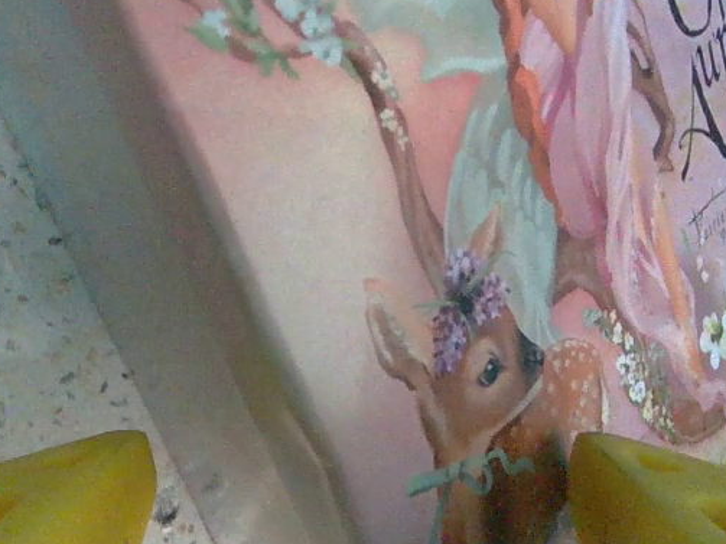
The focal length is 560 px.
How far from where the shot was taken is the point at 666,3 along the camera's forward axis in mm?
120

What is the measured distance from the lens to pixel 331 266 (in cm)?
6.4

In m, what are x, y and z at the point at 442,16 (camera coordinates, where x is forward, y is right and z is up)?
(0.076, 0.011, 0.035)

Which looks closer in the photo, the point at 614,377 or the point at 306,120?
the point at 306,120

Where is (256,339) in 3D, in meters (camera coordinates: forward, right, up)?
(0.062, -0.012, -0.007)

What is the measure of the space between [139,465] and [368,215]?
5.6 cm

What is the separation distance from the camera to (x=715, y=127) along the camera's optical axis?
136 mm

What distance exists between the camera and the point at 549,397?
0.09 m

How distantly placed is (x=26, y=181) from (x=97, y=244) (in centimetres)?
4.0

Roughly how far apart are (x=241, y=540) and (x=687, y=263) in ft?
0.37

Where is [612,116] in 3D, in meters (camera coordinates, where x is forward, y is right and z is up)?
(0.106, 0.047, 0.029)

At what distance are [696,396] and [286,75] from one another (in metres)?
0.12

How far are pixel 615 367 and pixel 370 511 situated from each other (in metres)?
0.06

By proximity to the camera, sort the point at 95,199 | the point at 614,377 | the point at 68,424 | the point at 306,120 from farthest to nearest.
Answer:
the point at 68,424, the point at 614,377, the point at 95,199, the point at 306,120

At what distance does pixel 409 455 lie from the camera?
71 millimetres

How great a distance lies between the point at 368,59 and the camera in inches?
2.67

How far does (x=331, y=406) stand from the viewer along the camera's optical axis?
0.209 feet

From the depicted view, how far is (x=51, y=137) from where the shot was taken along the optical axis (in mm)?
89

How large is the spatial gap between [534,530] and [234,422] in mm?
49

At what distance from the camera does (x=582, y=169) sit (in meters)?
0.10

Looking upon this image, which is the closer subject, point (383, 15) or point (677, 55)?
point (383, 15)

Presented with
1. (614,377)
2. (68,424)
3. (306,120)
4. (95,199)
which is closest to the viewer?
(306,120)

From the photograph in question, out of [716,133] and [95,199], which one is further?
[716,133]
